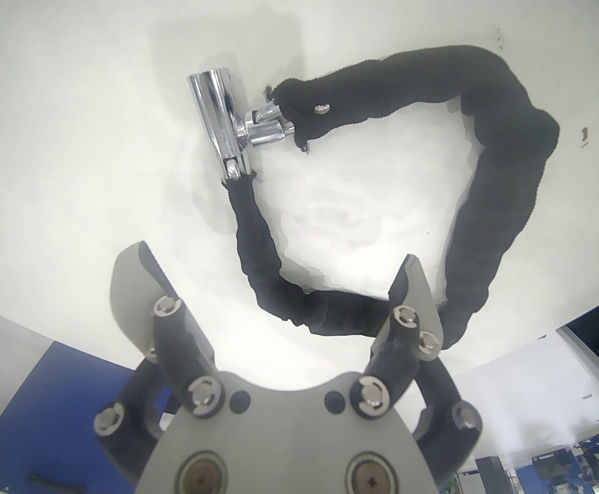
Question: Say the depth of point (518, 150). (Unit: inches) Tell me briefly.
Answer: Its depth is about 3.9 inches.

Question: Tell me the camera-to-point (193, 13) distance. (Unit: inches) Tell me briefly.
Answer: It's 3.6 inches away.

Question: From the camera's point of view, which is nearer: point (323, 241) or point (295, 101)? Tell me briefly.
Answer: That would be point (295, 101).

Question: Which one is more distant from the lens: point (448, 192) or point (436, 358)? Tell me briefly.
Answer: Point (448, 192), by depth.

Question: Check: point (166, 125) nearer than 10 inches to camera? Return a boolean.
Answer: true

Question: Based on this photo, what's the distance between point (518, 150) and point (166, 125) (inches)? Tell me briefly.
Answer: Around 7.1 inches.

